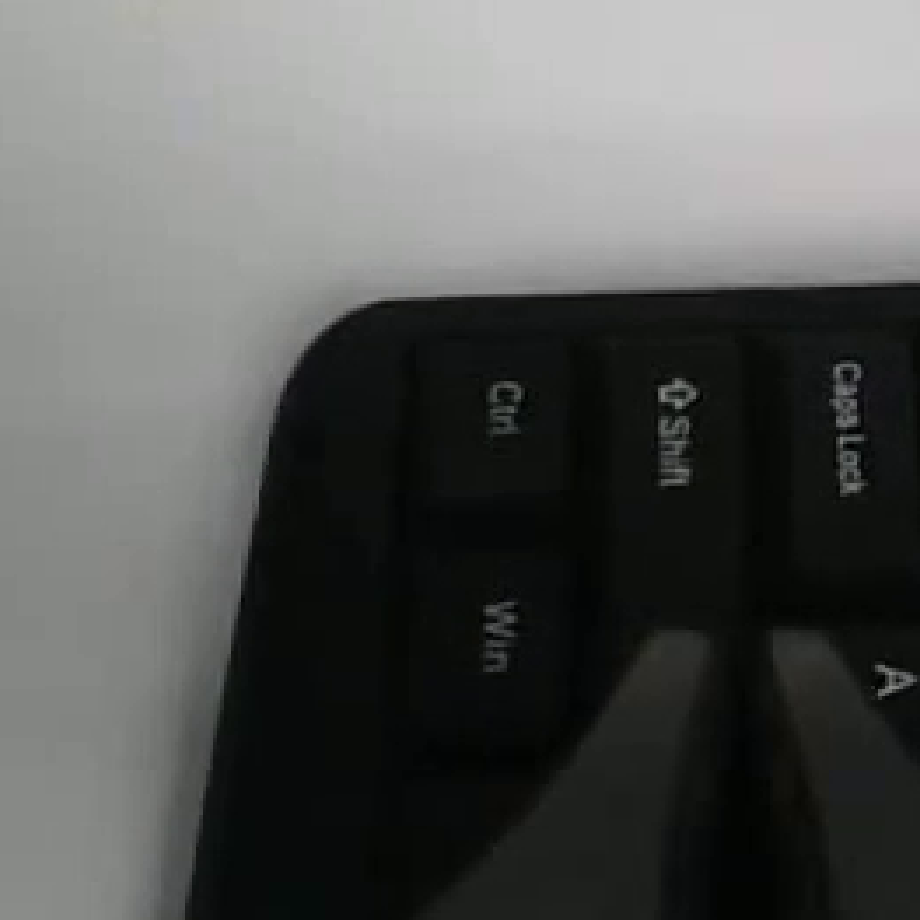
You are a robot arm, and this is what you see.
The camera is 8 inches above the table.
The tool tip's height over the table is 3 inches.
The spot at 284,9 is 0 inches above the table.
